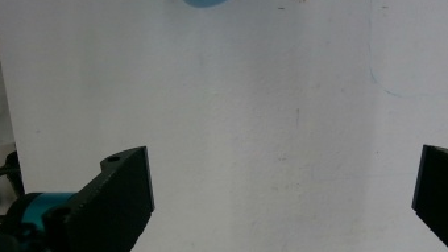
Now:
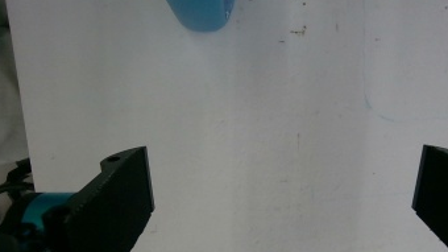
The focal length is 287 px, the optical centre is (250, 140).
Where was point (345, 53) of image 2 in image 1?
[350, 22]
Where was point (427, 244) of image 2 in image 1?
hidden
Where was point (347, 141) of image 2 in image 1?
[350, 118]
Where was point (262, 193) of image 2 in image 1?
[259, 172]
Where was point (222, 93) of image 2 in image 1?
[216, 64]
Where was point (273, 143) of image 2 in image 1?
[271, 119]
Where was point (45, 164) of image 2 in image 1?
[29, 139]
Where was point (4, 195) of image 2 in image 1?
[4, 178]
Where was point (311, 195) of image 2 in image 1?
[311, 175]
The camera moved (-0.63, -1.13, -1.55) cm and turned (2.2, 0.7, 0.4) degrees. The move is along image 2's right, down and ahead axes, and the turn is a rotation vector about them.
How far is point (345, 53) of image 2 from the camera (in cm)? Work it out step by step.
Match in image 1: (350, 22)
Lens distortion: small
Corrected for the turn = (350, 22) rotated by (-2.2, -0.7, -0.4) degrees = (344, 34)
Disparity in y = 34 - 53 = -19 px
Pixels from centre = 34 - 140 = -106 px
Depth = (focal length * move down - pixels from centre * move ahead) / disparity = (287 * (-1.13) - (-106) * (-1.55)) / (-19) = (-324.31 - 164.3) / (-19) = -488.61 / (-19) = 25.7 cm
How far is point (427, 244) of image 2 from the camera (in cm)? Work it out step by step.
Match in image 1: hidden, so can't triangulate
Depth by eye ~ 28.7 cm
